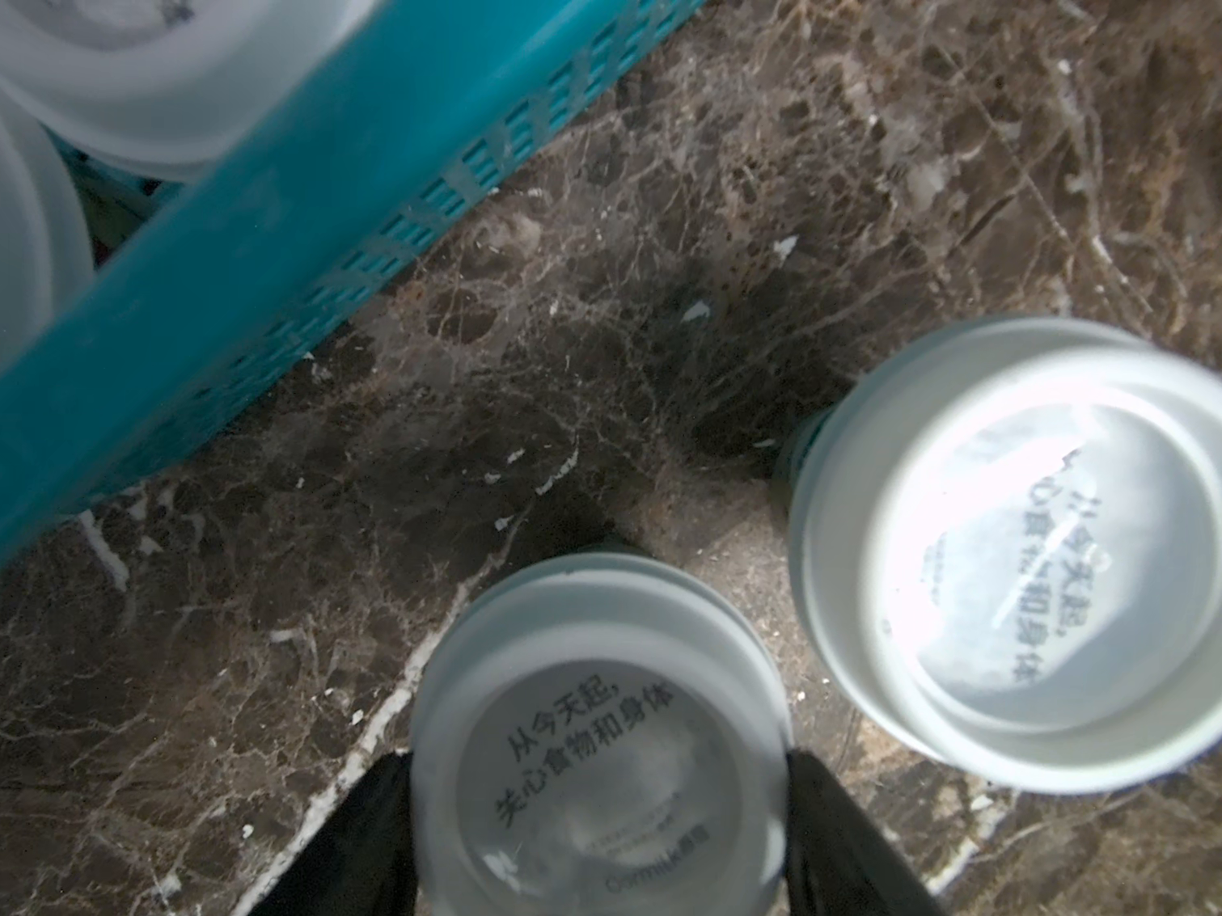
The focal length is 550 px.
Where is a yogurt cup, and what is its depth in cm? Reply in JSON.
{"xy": [1050, 527], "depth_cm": 8.7}
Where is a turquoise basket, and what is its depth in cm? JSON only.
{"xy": [226, 288], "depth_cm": 5.6}
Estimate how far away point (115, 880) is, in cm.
18.2
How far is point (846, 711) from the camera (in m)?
0.16
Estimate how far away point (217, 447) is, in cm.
16.4
